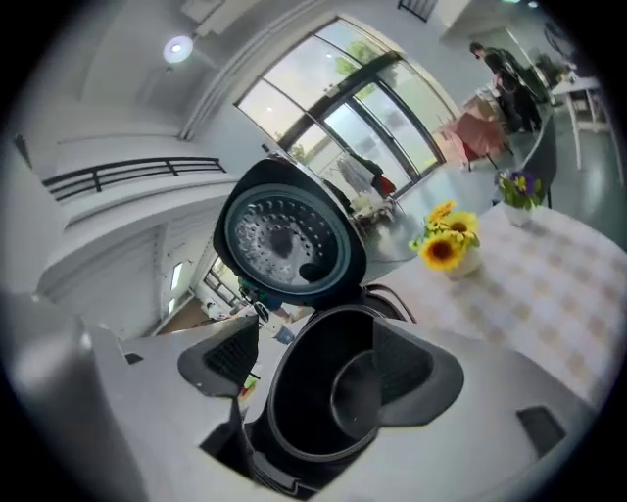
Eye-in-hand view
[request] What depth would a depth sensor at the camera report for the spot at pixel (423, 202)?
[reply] 2.05 m.
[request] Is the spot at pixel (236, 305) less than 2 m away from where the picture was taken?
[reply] Nope.
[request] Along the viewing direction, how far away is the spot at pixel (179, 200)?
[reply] 1.49 m.
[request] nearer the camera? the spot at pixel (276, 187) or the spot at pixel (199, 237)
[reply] The spot at pixel (276, 187).
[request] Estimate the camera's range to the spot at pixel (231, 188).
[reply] 2.47 m.
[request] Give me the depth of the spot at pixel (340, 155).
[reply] 2.67 m.
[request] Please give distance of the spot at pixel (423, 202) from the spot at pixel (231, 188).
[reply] 3.39 m.
